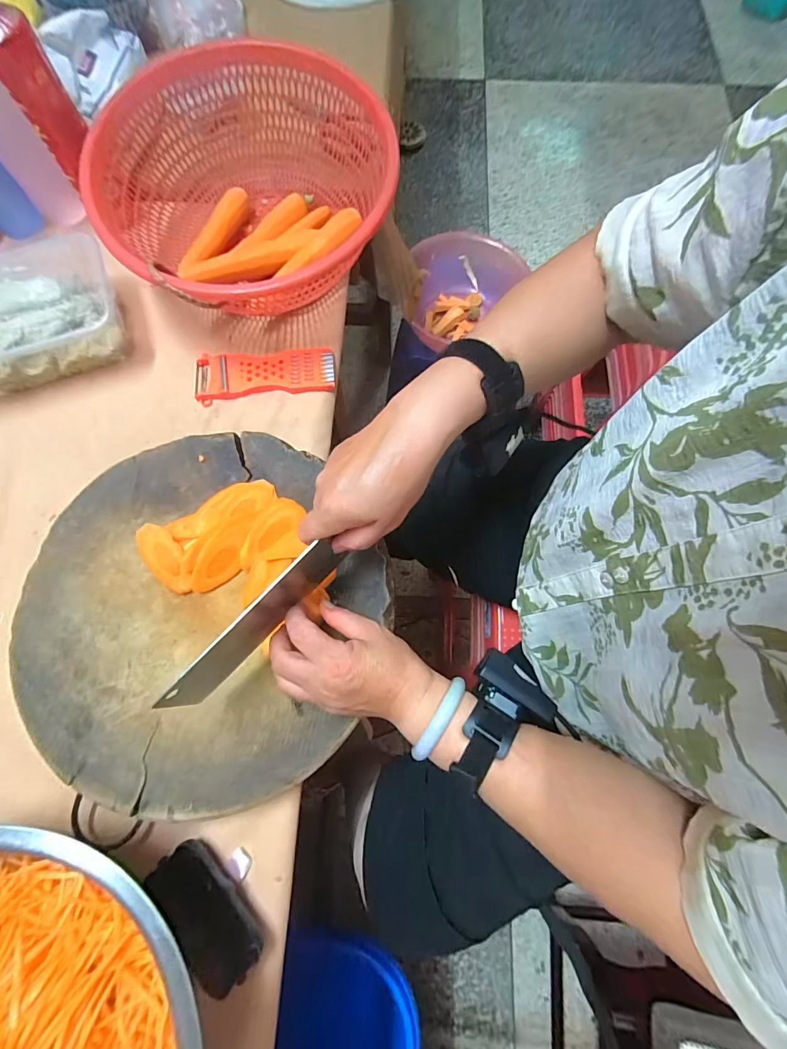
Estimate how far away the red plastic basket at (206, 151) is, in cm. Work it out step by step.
Edges: (80, 177), (399, 177)
Actual size ≈ 39.1 cm
Size in pixels = 399 - 80 = 319 px
Focal length ≈ 410 px
Depth = focal length · actual size / size in pixels = 410 · 39.1 / 319 = 50.3 cm
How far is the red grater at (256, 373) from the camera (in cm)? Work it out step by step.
Edges: (195, 381), (335, 372)
Actual size ≈ 17.5 cm
Size in pixels = √((335 - 195)² + (381 - 372)²) = 140 px
Depth = focal length · actual size / size in pixels = 410 · 17.5 / 140 = 51.2 cm
